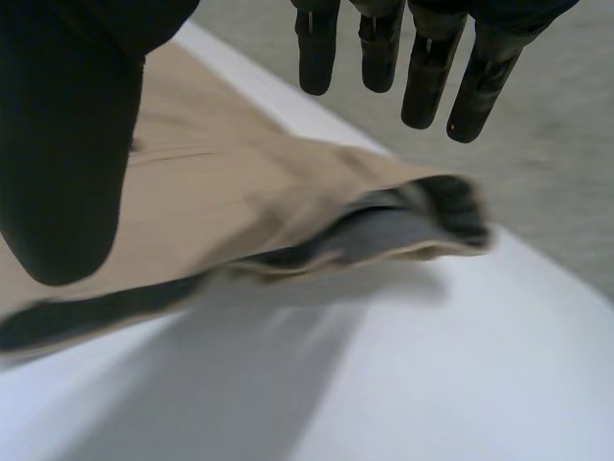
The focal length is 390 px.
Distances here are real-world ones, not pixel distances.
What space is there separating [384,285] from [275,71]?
0.541 m

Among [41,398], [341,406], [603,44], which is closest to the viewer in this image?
[41,398]

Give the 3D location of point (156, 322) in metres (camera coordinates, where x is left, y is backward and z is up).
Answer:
(0.082, -0.209, -0.050)

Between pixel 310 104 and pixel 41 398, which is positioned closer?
pixel 41 398

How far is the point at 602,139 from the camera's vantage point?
0.550 meters

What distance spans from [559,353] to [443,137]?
378 mm

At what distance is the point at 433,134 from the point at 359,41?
0.199 metres

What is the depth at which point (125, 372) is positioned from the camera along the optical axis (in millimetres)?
182

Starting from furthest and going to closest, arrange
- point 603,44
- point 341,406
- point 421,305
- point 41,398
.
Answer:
point 603,44, point 421,305, point 341,406, point 41,398

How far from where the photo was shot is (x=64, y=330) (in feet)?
0.608

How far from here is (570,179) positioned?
1.916 feet

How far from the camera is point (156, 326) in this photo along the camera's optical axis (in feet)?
0.681

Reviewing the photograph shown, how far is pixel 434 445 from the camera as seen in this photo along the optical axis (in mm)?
232

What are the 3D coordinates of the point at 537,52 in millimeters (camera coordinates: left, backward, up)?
(-327, -547, 253)

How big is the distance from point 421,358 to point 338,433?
10.1 cm

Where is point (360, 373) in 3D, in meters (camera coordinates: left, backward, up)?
(-0.034, -0.246, -0.091)

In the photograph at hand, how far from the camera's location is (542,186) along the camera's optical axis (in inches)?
23.74

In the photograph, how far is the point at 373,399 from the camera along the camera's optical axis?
23.5 cm

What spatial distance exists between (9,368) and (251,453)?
0.369ft

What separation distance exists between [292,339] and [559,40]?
1.863 ft

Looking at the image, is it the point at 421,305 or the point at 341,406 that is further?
the point at 421,305

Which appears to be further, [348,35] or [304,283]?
[348,35]

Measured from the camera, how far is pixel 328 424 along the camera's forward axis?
0.687 ft
